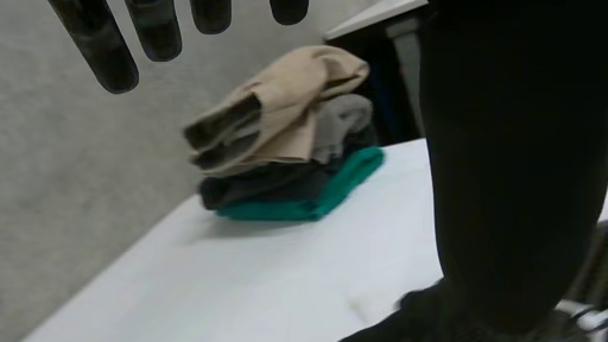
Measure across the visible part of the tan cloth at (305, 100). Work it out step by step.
Actual size ~ 26.3 cm
Edge pixels: (204, 172), (364, 60)
Apparent size = sqrt((364 - 204)**2 + (172 - 60)**2) = 195 px
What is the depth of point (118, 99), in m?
0.863
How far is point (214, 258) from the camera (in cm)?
63.8
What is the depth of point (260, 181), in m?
0.631
